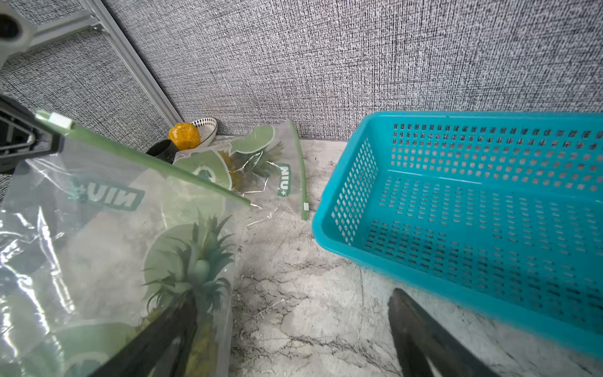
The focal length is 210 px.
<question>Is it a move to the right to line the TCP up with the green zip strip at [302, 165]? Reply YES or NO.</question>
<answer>YES</answer>
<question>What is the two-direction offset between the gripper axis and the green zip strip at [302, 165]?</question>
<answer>right 1.4 cm, then down 8.1 cm</answer>
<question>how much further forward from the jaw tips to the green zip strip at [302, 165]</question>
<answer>35.4 cm</answer>
